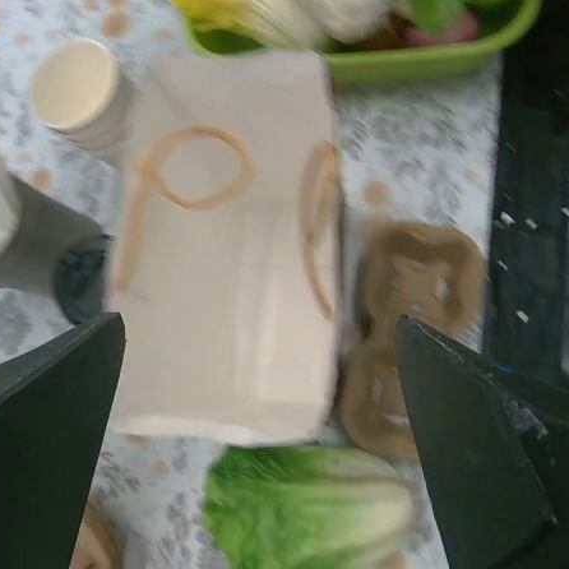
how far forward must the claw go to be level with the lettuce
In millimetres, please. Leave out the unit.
28

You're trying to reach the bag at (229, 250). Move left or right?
left

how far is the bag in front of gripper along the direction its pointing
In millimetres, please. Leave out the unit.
100

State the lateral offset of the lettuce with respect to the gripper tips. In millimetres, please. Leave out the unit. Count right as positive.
41

